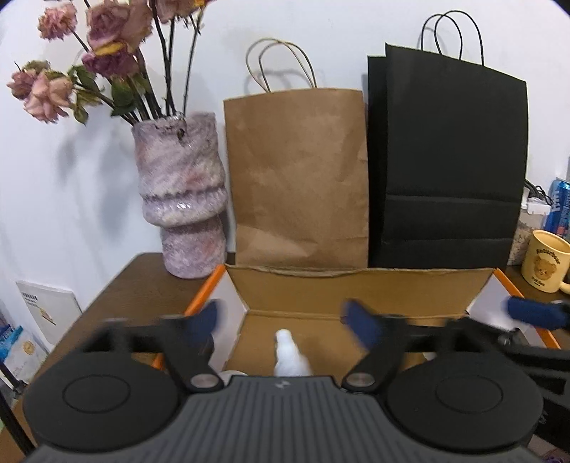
which nearer point (x=236, y=84) or point (x=379, y=77) = Point (x=379, y=77)
range point (x=236, y=84) to point (x=507, y=229) = 49.4 centimeters
farther from camera (point (x=407, y=345) vs point (x=507, y=229)) = Point (x=507, y=229)
point (x=332, y=74) camera distance = 35.3 centimeters
